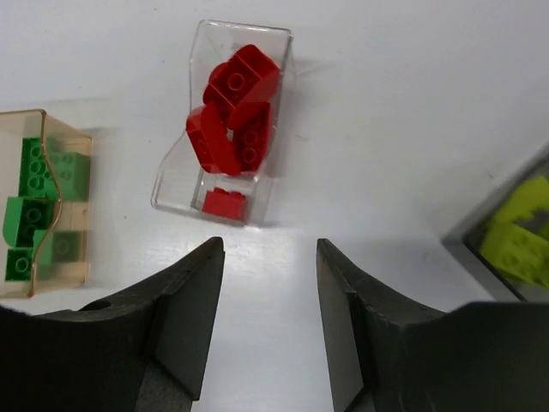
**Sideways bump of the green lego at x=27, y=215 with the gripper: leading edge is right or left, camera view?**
left

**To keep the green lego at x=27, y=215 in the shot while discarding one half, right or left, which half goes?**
right

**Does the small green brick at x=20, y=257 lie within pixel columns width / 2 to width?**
no

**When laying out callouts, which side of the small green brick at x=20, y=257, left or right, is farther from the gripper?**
left

